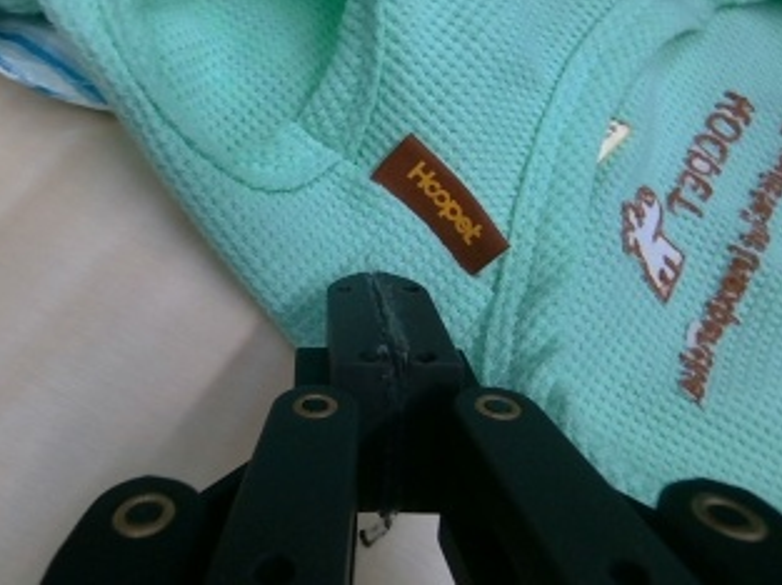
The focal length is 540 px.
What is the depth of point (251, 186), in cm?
9.7
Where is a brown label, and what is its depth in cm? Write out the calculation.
Location: (415, 176)
Endpoints: (390, 153), (496, 256)
Size in the image = √((496 − 390)² + (256 − 153)²) = 148 px
Physical size ≈ 2.7 cm
Distance = focal length × physical size / size in the image = 540 × 2.7 / 148 = 9.9 cm
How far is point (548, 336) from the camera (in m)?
0.098
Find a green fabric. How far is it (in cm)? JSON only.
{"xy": [271, 81], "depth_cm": 10.2}
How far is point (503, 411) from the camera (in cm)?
7.0
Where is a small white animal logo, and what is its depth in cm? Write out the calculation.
Location: (645, 243)
Endpoints: (630, 202), (671, 293)
Size in the image = √((671 − 630)² + (293 − 202)²) = 100 px
Physical size ≈ 2.0 cm
Distance = focal length × physical size / size in the image = 540 × 2.0 / 100 = 10.8 cm
